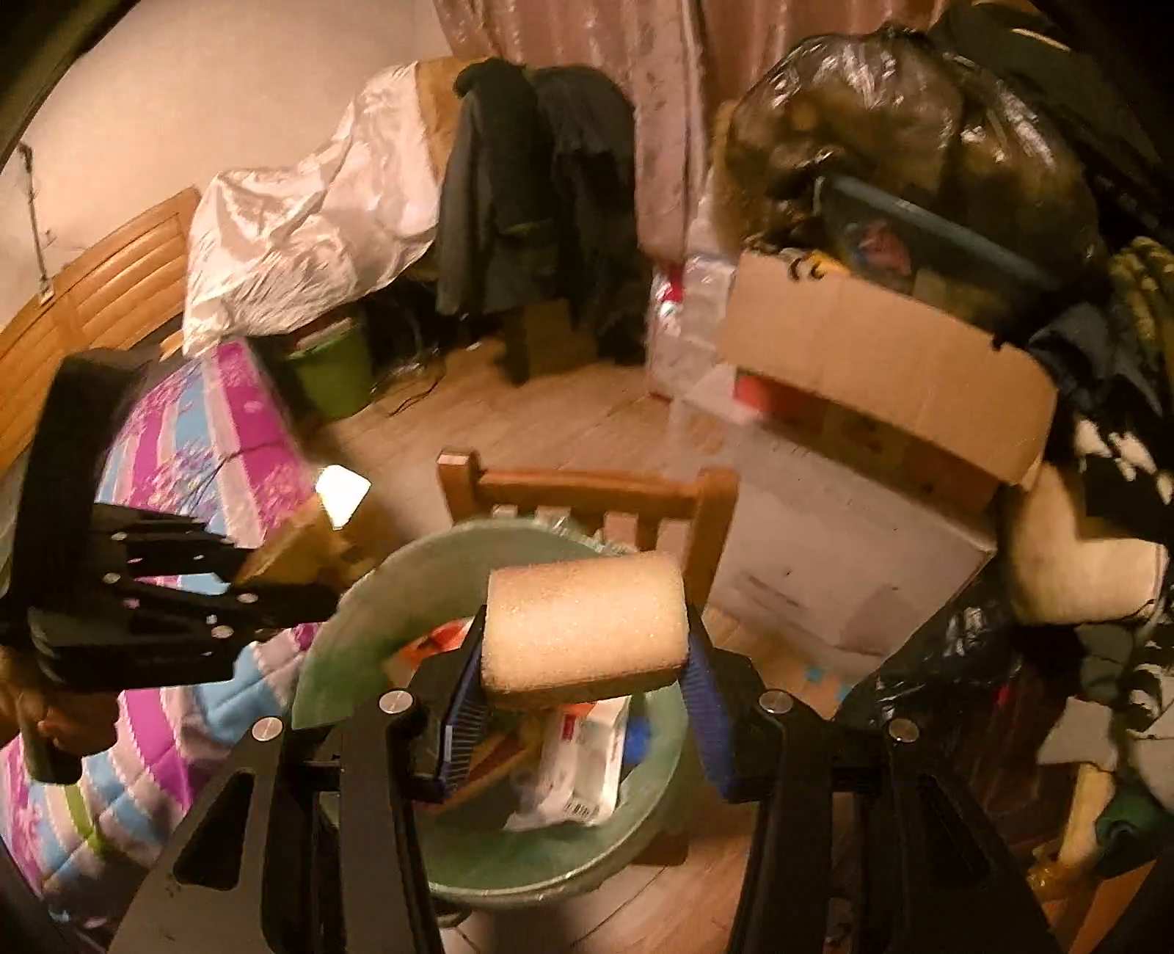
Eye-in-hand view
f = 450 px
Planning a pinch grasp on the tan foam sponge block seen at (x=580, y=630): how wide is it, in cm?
About 4.9 centimeters.

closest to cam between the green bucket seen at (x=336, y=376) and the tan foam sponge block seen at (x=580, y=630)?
The tan foam sponge block.

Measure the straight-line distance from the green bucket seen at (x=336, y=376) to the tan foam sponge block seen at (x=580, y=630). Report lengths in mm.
About 1489 millimeters.

